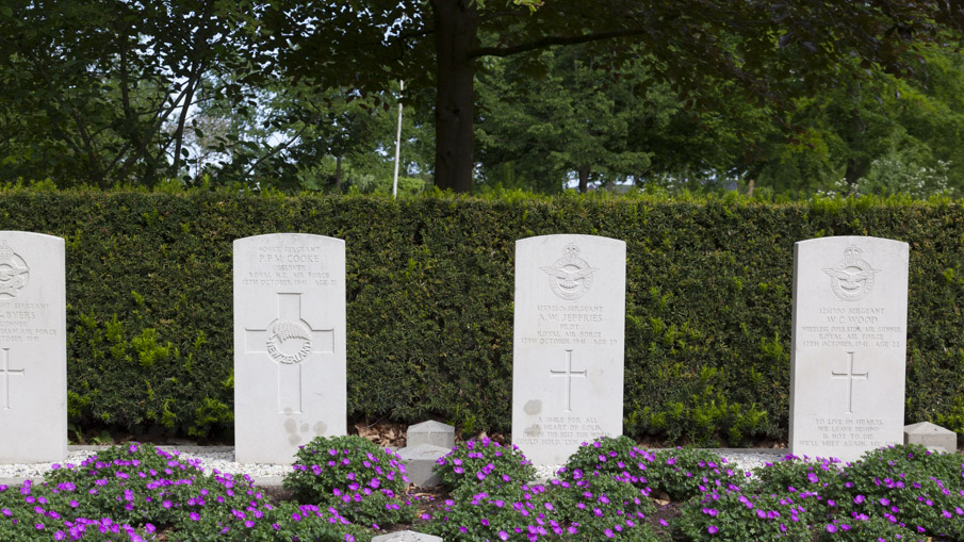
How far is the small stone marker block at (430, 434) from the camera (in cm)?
714.8
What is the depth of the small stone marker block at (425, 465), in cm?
598.0
